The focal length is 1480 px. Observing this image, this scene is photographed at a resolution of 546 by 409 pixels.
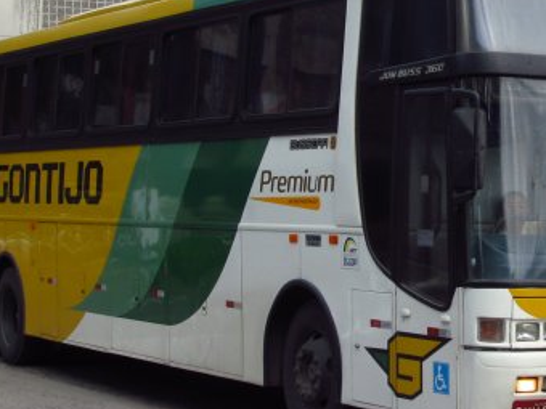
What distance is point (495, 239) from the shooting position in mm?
8989

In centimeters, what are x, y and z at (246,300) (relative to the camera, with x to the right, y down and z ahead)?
(-21, 75, 1155)

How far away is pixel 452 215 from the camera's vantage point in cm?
910

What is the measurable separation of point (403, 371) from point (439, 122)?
1.63 metres

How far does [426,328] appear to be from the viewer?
934 centimetres

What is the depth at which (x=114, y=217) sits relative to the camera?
13734mm

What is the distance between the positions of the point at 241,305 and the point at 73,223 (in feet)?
11.4

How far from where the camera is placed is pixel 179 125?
12.5 meters

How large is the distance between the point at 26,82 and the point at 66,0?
3447 centimetres

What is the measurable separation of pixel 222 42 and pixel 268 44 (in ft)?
2.45

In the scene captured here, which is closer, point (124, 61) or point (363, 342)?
point (363, 342)

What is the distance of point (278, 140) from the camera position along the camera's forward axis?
11.1m

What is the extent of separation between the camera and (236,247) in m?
11.7

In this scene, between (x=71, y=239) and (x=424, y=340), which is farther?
(x=71, y=239)

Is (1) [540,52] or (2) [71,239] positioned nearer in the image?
(1) [540,52]

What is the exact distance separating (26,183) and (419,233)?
711 centimetres

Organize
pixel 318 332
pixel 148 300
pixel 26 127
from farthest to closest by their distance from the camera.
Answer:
pixel 26 127, pixel 148 300, pixel 318 332

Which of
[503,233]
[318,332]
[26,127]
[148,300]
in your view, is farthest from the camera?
[26,127]

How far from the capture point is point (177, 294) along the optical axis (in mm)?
12641

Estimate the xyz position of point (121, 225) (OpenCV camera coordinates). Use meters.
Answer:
(-1.38, 0.19, 13.61)

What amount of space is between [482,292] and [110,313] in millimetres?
5687

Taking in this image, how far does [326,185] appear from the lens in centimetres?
1045

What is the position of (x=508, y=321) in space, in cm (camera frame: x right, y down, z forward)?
(142, 71, 890)
